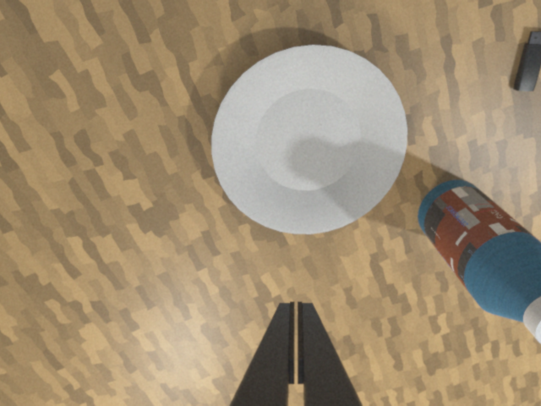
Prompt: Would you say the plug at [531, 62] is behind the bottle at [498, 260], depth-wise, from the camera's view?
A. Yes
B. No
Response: A

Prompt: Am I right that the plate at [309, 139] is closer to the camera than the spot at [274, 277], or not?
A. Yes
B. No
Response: A

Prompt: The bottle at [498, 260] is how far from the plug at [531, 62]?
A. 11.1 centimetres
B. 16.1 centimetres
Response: B

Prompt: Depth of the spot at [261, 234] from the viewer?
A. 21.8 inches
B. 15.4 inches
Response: B

